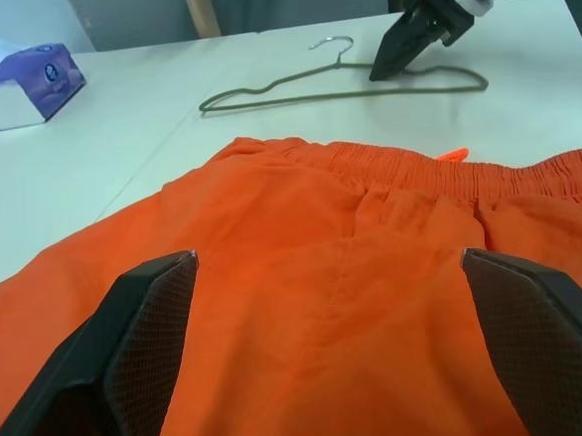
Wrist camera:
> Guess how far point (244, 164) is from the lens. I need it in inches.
10.9 inches
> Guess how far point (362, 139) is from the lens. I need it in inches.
12.9 inches
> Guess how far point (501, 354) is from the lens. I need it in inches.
3.3 inches
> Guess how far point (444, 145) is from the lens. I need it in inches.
11.5 inches
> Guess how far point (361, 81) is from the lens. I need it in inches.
16.0 inches
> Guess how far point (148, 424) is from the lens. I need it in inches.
2.7 inches
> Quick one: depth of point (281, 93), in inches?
17.1 inches
